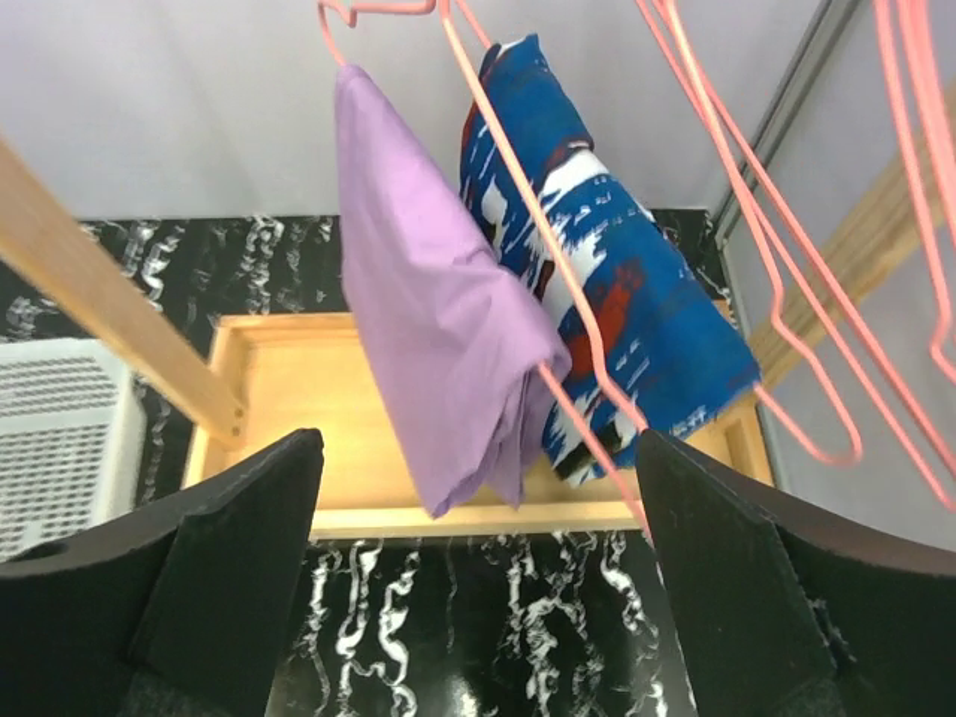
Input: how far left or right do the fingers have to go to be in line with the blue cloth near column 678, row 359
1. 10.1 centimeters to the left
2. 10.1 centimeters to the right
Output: 2
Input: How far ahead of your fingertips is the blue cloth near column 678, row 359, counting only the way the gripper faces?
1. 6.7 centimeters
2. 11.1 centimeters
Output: 2
